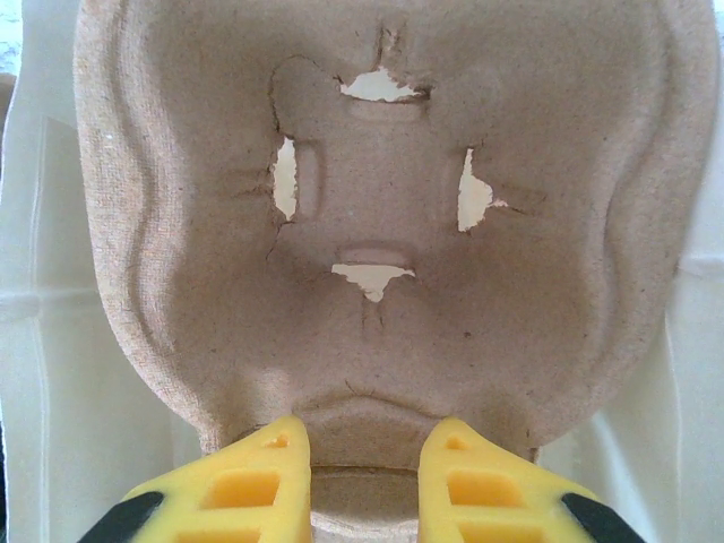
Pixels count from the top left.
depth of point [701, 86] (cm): 7.0
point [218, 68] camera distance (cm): 8.2
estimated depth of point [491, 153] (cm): 10.1
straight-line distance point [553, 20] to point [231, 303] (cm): 8.2
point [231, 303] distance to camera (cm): 9.7
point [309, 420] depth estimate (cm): 8.9
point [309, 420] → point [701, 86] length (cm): 8.9
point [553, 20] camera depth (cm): 7.6
